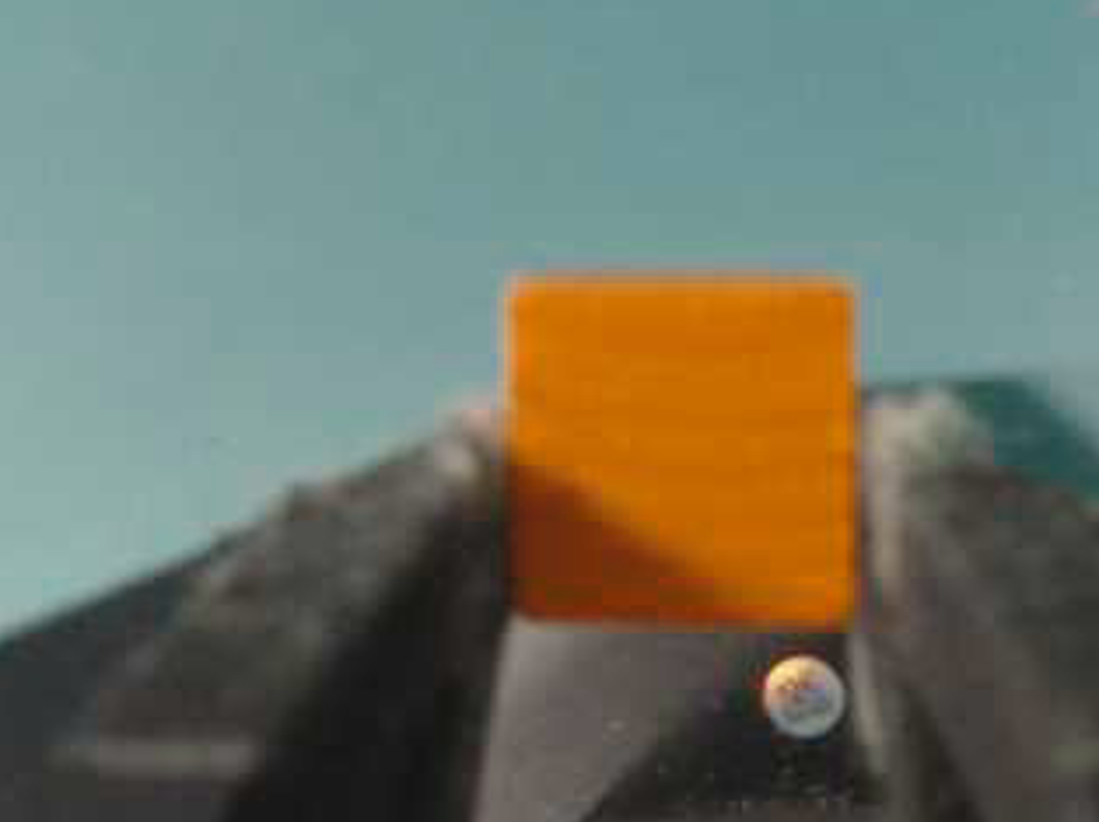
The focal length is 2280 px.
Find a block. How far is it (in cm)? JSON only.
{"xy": [684, 452], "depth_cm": 15.2}
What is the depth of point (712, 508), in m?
0.15
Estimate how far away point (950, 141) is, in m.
0.31
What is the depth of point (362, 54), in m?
0.31
